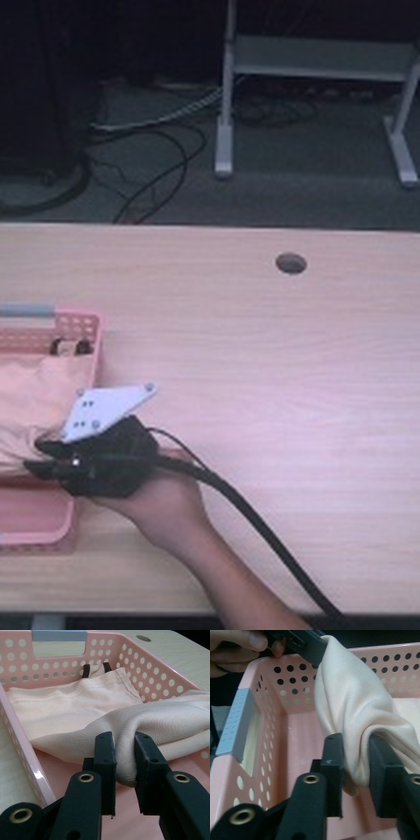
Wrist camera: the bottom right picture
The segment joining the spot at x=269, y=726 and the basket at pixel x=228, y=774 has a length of 10.8 cm.
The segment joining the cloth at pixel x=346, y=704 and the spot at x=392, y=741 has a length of 3.6 cm.
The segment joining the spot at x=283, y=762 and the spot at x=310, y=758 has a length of 3.0 cm.
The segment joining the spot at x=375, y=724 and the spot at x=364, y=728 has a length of 0.7 cm.
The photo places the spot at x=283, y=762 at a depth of 21.9 cm.
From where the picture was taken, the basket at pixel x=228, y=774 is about 11.5 cm away.
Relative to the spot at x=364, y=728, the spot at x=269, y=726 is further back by 11.7 cm.
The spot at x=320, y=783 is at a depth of 6.6 cm.
